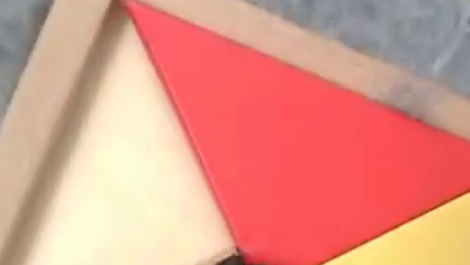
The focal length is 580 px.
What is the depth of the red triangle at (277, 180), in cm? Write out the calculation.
True span ≈ 4.3 cm
Edges: (245, 257), (321, 79)
Apparent span = √((321 − 245)² + (257 − 79)²) = 194 px
Depth = focal length × true span ÷ apparent span = 580 × 4.3 ÷ 194 = 12.9 cm
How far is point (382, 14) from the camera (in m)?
0.15
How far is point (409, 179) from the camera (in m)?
0.13
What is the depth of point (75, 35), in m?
0.12
